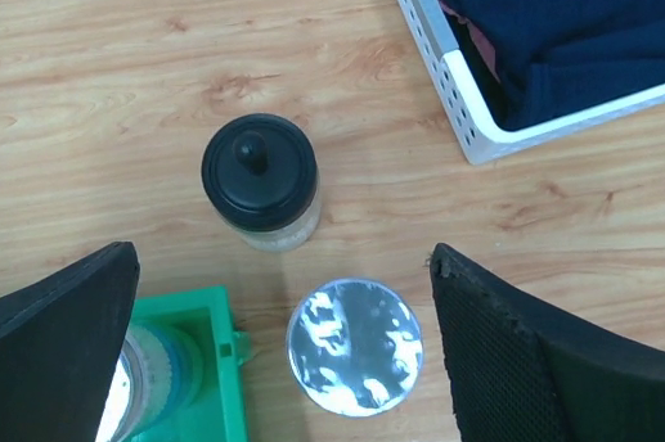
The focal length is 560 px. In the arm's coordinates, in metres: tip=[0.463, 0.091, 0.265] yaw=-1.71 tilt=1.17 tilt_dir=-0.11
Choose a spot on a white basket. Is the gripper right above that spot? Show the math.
White basket: at (488, 141)
Spot straight below the gripper: (310, 315)
Gap right in the image ≈ 0.113 m
Gap up in the image ≈ 0.102 m
Image right, in the arm's axes = (cos(yaw), sin(yaw)) = (cos(-1.71), sin(-1.71)) = (-0.139, -0.990)
Image up, in the arm's axes = (-sin(yaw), cos(yaw)) = (0.990, -0.139)
Move = gap right × image right + gap up × image up = 0.113 × (-0.139, -0.990) + 0.102 × (0.990, -0.139) = (0.085, -0.126) m
New position = tip + move = (0.463, 0.091) + (0.085, -0.126) = (0.548, -0.035) m
Length of the move = √(0.085² + (-0.126)²) = 0.152 m
Lined up (within 0.02 m)? 0.152 ≥ 0.02, so no
